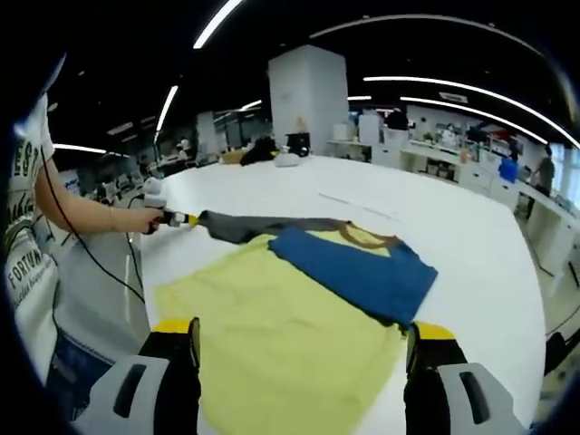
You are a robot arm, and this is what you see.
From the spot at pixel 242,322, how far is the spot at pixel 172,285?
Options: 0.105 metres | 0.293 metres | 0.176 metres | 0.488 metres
0.176 metres
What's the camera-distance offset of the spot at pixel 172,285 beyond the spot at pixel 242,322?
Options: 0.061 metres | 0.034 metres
0.061 metres
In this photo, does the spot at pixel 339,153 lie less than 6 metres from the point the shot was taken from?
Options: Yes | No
Yes
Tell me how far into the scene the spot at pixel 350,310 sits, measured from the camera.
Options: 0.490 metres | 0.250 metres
0.250 metres
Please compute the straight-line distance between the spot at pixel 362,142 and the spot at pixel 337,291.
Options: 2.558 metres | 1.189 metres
2.558 metres
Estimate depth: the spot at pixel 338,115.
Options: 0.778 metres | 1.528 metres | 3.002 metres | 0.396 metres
3.002 metres
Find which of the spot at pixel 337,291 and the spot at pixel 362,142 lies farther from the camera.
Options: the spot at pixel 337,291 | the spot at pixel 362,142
the spot at pixel 362,142
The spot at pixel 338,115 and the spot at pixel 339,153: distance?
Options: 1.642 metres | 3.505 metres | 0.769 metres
0.769 metres
